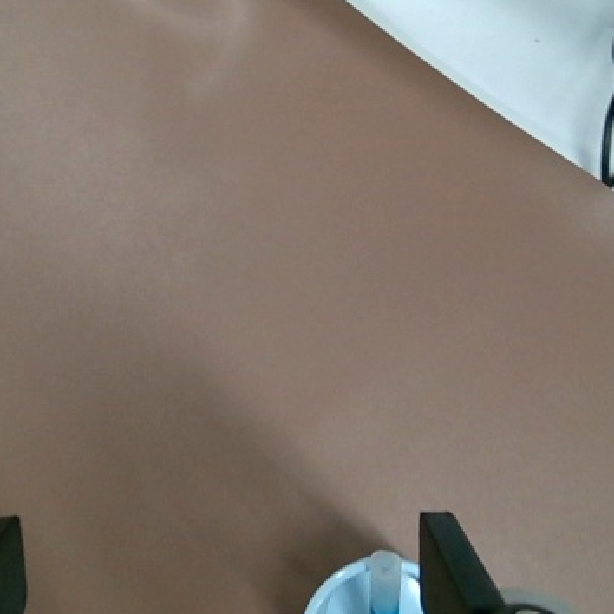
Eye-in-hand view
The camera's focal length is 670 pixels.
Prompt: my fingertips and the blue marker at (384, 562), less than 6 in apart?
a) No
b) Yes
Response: a) No

